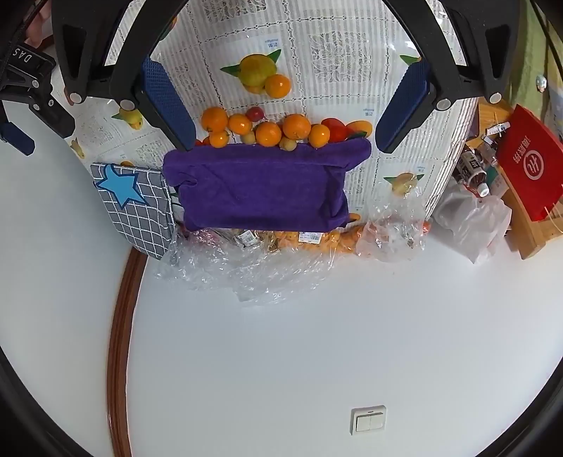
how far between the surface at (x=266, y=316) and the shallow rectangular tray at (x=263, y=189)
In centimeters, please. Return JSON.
{"estimate_cm": 35.3}

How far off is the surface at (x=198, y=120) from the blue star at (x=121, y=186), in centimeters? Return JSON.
{"estimate_cm": 29.4}

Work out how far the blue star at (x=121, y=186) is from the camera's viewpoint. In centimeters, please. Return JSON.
{"estimate_cm": 41.9}

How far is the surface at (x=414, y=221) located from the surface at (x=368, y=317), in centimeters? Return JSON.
{"estimate_cm": 28.5}

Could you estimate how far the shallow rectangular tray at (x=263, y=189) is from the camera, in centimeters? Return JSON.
{"estimate_cm": 43.8}

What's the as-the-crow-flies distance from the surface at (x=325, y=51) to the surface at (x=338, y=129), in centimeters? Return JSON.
{"estimate_cm": 12.9}

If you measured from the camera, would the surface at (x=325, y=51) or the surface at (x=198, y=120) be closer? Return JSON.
{"estimate": "surface at (x=325, y=51)"}

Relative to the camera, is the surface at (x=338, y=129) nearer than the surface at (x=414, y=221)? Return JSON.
{"estimate": true}

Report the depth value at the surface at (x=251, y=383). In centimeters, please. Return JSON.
{"estimate_cm": 44.4}

